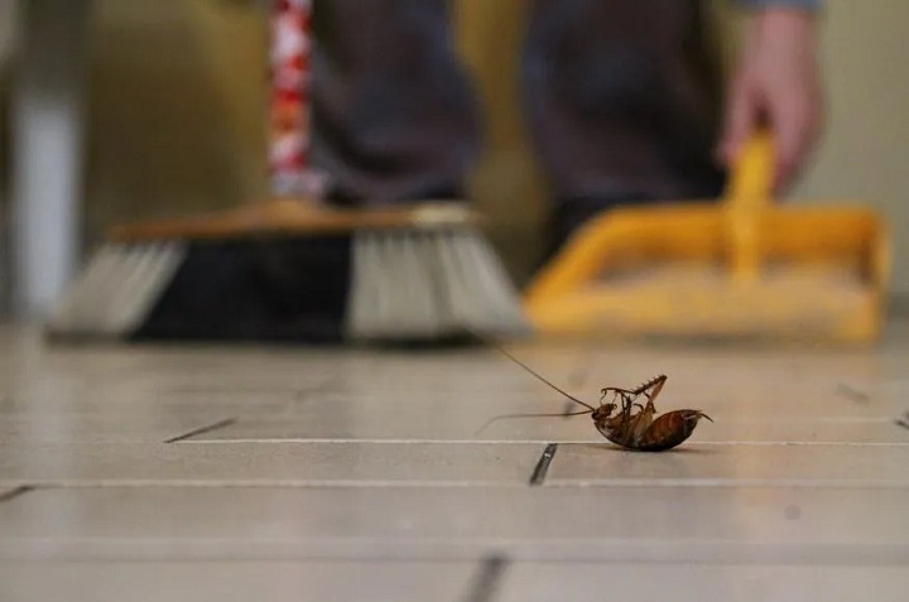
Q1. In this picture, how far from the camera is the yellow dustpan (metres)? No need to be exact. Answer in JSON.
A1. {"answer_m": 1.3}

